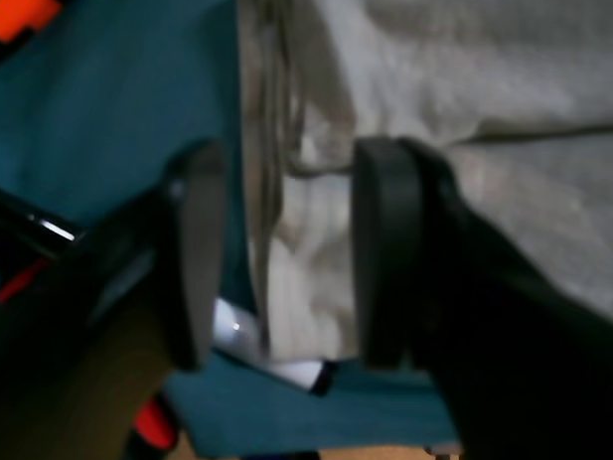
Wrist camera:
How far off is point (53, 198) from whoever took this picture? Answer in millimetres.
203 millimetres
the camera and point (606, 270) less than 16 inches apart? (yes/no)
yes
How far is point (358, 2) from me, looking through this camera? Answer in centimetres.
18.5 centimetres
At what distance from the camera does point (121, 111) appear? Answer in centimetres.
20.0 centimetres
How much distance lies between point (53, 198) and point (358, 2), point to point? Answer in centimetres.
13.2 centimetres
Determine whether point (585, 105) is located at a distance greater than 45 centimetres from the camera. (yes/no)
no
